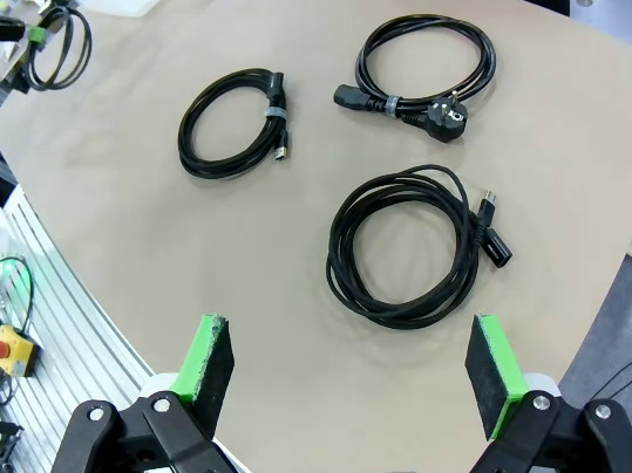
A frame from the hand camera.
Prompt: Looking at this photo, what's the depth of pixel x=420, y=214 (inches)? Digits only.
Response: 14.7

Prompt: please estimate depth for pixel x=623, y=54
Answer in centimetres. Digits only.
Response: 35.8

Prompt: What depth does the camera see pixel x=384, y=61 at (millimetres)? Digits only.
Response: 451

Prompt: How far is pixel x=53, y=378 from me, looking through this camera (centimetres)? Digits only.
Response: 64.2

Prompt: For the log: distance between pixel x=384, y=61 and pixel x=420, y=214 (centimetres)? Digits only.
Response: 19.8

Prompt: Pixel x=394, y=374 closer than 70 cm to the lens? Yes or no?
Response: yes

